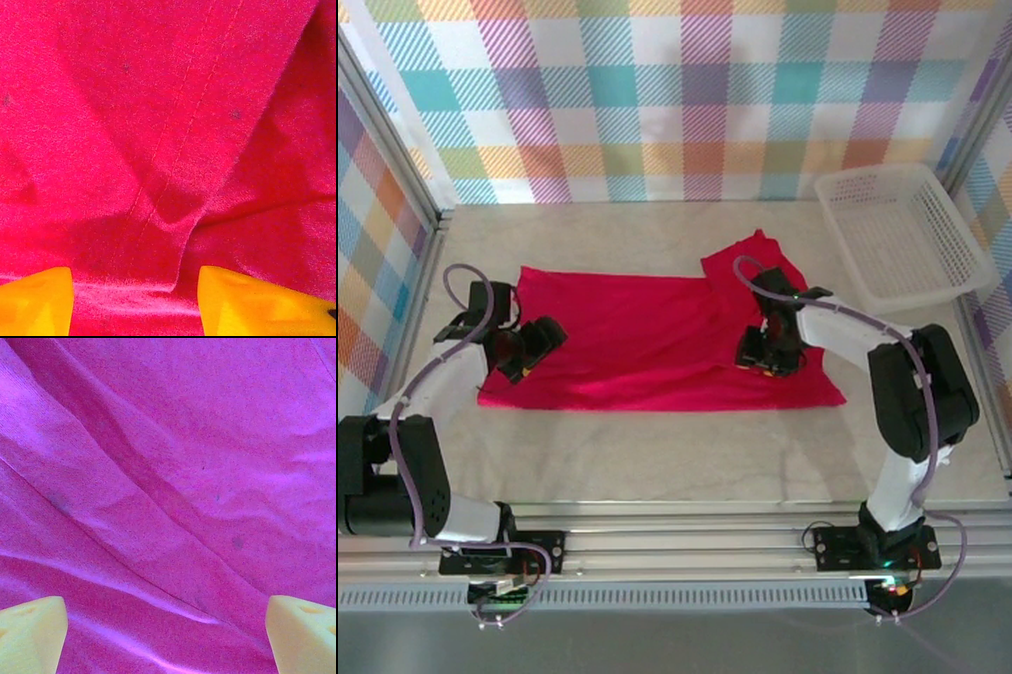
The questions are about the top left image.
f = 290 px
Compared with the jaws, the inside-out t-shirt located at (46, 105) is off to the left.
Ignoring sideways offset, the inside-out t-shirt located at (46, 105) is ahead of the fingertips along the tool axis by 0.7 in.
